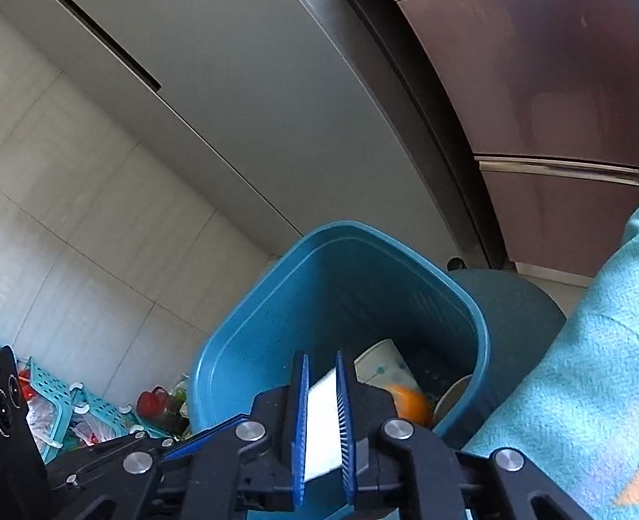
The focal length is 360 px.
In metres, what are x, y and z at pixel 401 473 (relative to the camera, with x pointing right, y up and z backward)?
(0.018, -0.047, -0.068)

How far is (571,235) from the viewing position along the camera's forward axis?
0.557m

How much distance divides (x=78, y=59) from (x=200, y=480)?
1085 millimetres

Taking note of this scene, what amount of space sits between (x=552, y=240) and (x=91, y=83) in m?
1.252

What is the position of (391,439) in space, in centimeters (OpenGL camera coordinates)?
(1.7, -4.1, -7.4)

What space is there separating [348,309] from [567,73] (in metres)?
0.394

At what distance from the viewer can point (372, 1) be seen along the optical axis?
0.405 metres

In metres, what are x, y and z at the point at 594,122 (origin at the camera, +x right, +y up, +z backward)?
(0.365, 0.188, -0.353)

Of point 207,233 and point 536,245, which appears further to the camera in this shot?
point 207,233

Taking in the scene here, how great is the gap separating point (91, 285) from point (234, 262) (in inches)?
22.36

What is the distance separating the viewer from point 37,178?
0.875 m

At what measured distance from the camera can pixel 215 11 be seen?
16.26 inches

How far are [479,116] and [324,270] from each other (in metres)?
0.376

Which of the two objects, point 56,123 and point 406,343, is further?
point 56,123

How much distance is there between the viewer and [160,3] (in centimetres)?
42.8

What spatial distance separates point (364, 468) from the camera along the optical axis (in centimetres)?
6.9

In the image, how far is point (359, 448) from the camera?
2.96 inches

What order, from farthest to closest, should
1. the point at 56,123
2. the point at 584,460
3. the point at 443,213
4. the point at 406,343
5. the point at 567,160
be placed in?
the point at 56,123 > the point at 443,213 > the point at 567,160 > the point at 406,343 > the point at 584,460

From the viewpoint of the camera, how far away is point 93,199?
1020 mm

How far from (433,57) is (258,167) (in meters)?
0.493

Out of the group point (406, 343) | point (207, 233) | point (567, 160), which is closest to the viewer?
point (406, 343)

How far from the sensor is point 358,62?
1.379 feet

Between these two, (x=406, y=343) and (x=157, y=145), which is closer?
(x=406, y=343)
